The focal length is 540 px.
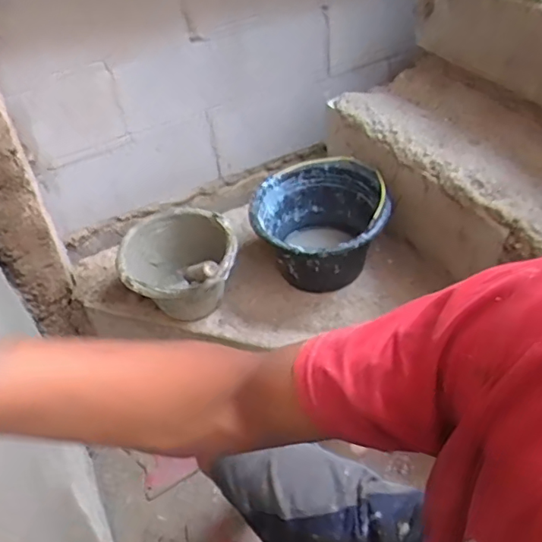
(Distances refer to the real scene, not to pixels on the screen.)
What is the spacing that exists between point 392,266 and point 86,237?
2.662ft

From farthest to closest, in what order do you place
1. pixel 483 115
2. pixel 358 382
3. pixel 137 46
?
pixel 137 46, pixel 483 115, pixel 358 382

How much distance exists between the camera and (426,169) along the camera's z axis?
1.079 m

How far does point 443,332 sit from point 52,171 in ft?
3.960

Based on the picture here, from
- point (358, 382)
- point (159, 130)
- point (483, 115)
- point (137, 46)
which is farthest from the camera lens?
point (159, 130)

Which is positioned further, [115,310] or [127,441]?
[115,310]

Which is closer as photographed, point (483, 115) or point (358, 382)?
point (358, 382)

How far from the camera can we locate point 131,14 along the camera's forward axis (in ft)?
3.891

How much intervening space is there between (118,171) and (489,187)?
2.953ft

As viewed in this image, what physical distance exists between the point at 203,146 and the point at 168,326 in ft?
1.809

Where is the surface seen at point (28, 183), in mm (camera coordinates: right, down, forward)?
(-487, -176, 1078)

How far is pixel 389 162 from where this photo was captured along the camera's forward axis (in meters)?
1.174

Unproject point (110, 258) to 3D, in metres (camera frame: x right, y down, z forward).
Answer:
(-0.402, -0.031, 1.346)

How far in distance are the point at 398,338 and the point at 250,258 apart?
0.981m

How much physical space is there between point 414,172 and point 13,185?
0.807 meters

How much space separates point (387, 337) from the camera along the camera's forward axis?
348mm

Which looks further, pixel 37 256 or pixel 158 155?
pixel 158 155

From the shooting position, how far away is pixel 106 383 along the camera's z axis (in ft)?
1.186

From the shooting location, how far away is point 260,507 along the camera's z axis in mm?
676

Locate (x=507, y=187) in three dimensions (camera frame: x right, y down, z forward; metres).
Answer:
(0.436, -0.155, 0.992)

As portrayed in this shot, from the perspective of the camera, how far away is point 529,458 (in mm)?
271

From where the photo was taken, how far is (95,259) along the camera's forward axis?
4.455ft

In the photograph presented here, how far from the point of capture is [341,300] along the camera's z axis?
47.59 inches
